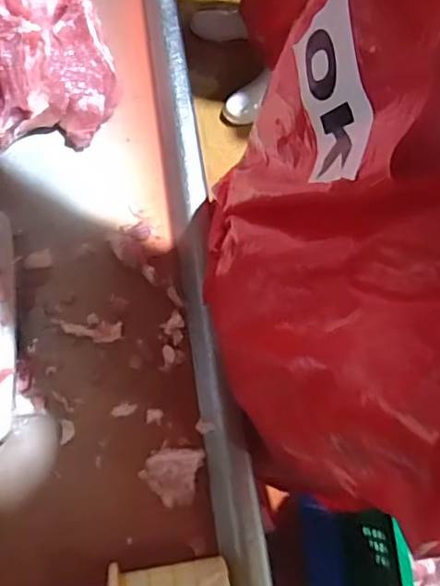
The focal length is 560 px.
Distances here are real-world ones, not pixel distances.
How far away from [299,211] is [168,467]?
34.4 cm

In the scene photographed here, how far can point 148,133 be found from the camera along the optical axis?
0.679m

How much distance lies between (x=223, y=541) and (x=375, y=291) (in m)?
0.389

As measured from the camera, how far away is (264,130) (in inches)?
15.00

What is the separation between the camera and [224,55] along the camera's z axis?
5.675 feet

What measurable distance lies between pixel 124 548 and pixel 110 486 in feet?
0.173

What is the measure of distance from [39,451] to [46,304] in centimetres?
14.4

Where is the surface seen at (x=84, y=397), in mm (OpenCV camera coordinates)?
(-142, 100, 591)

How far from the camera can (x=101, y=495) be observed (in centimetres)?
57.6

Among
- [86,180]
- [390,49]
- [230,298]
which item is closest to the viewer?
[390,49]

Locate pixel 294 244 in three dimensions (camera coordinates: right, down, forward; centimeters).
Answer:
(4.2, -3.2, 33.9)

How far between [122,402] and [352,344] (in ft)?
1.188

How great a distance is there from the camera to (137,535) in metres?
0.572

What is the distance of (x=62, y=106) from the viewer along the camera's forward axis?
2.087ft

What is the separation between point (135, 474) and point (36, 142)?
0.389 meters

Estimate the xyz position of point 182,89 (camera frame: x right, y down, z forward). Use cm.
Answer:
(-4.9, -26.4, 68.2)

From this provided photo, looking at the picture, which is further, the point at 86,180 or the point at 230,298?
the point at 86,180

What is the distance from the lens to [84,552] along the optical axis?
561 mm

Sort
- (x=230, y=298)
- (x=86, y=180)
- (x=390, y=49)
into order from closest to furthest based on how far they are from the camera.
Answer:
(x=390, y=49)
(x=230, y=298)
(x=86, y=180)

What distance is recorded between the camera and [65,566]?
0.554 m

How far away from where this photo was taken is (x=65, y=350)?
0.598 meters
